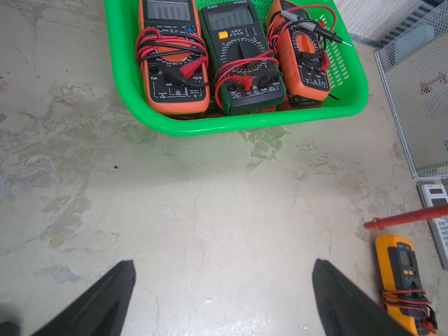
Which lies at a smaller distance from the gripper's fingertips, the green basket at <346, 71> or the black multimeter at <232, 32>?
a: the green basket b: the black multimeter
b
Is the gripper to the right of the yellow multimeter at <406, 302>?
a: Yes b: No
b
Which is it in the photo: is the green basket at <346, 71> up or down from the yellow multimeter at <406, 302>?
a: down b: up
b
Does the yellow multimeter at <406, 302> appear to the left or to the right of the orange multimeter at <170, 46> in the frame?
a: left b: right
b
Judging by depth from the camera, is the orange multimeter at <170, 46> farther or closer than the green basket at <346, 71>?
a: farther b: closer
b
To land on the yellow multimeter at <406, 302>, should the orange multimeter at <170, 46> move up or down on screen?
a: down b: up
a
